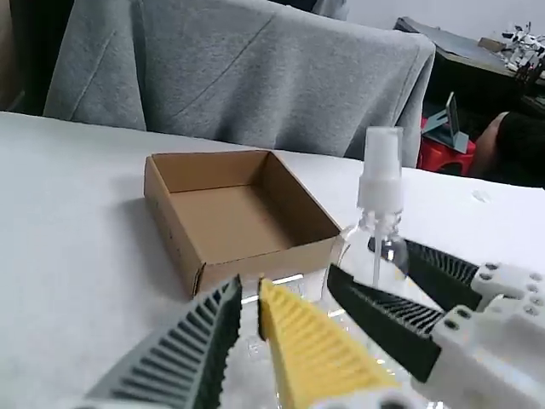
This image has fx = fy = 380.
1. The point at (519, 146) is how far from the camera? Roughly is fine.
about 140cm
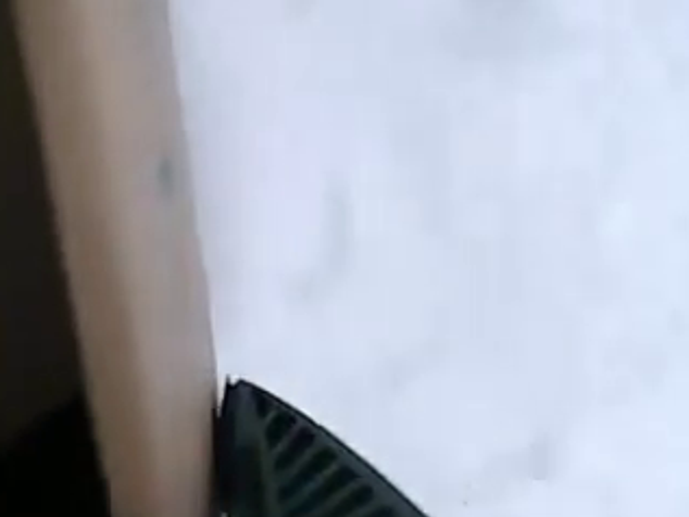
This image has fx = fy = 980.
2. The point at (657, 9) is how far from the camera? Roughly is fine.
about 12cm
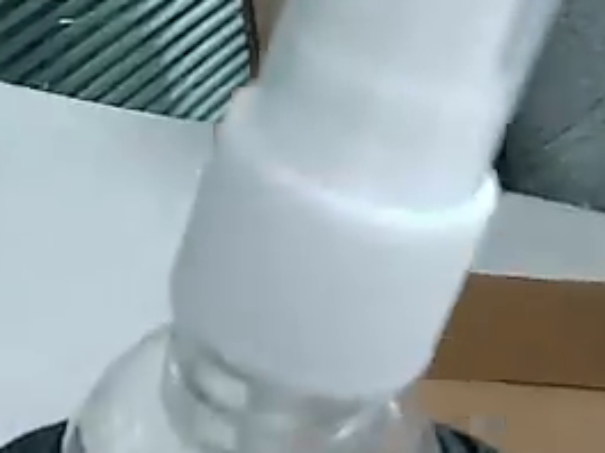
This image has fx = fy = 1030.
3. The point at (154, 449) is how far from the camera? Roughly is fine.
about 11cm
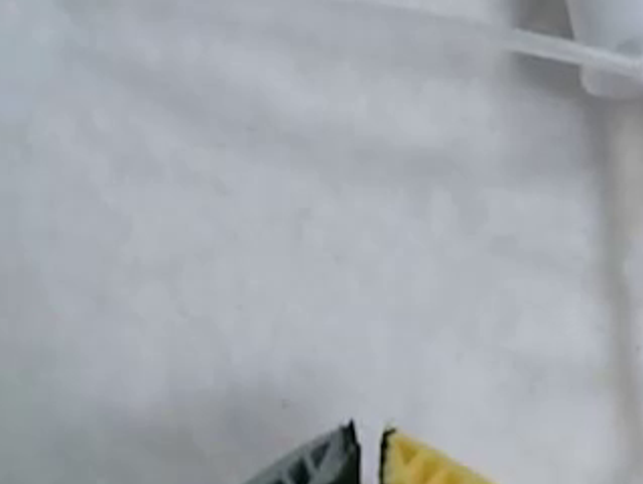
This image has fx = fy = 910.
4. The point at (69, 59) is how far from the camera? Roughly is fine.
about 17cm
